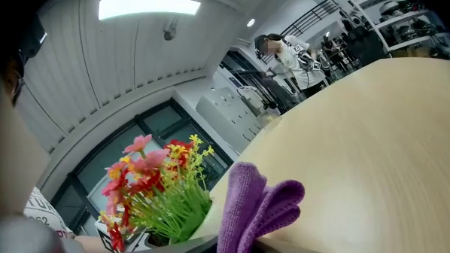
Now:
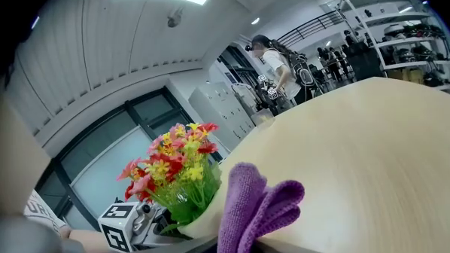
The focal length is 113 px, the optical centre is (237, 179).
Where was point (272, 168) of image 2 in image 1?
[281, 169]
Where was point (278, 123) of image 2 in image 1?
[284, 122]
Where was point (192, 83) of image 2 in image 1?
[197, 91]
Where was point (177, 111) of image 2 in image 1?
[186, 120]
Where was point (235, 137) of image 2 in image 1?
[245, 140]
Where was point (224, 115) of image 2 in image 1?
[232, 119]
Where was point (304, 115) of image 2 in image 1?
[310, 110]
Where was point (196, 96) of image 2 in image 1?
[202, 103]
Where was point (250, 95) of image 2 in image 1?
[256, 96]
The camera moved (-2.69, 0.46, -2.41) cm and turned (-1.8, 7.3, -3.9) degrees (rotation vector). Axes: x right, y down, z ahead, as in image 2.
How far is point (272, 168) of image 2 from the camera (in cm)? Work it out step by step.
In image 1: (281, 169)
Lens distortion: small
With the camera's turn undone = (281, 169) rotated by (1.8, -7.3, 3.9) degrees = (266, 168)
Disparity in x = 266 − 272 = -6 px, too small to triangulate
Estimated depth ≈ 32.1 cm
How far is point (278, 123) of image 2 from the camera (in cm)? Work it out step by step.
In image 1: (284, 122)
Lens distortion: too large to triangulate
Estimated depth ≈ 61.5 cm
